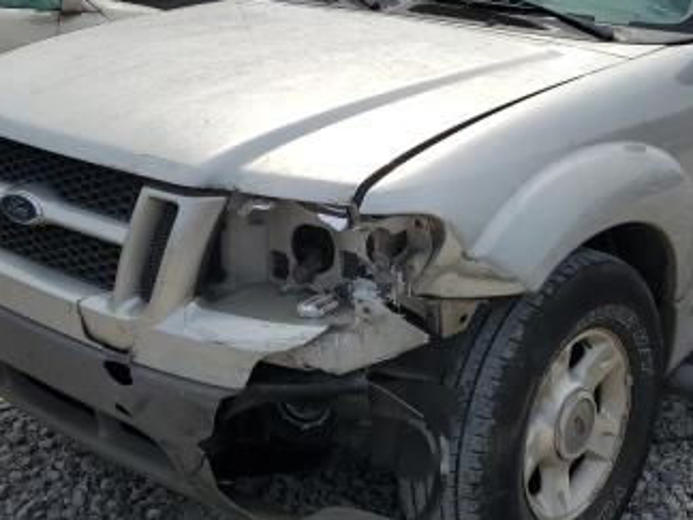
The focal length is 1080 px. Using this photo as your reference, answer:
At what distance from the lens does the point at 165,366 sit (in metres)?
2.25

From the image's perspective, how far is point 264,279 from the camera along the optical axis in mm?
2331

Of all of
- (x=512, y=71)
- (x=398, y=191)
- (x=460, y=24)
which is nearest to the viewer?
(x=398, y=191)

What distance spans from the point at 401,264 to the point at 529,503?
0.72 m

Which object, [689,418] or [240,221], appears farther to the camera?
[689,418]

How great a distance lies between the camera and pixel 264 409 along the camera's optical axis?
8.07 ft

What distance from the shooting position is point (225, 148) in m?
2.27

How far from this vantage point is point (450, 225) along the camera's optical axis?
2.19 meters

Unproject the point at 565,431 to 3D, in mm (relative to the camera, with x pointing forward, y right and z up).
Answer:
(2600, 531, -413)

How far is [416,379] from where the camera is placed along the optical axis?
238 cm

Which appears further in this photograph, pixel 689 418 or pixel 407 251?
pixel 689 418

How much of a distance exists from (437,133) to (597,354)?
0.76 meters

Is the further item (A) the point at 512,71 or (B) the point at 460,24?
(B) the point at 460,24

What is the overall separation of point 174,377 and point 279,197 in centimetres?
42

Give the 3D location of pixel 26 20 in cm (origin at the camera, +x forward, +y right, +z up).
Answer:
(575, -167, 126)

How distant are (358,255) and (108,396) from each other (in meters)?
0.61

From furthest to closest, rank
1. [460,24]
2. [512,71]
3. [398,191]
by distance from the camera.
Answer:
1. [460,24]
2. [512,71]
3. [398,191]

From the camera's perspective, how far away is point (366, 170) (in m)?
2.20

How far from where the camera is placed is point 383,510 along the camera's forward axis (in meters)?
3.06

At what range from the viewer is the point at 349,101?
2474mm

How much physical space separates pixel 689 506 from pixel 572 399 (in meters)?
0.82

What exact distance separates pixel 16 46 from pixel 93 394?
12.4 ft

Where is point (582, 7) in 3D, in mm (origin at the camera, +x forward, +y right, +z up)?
(3136, 704, 753)
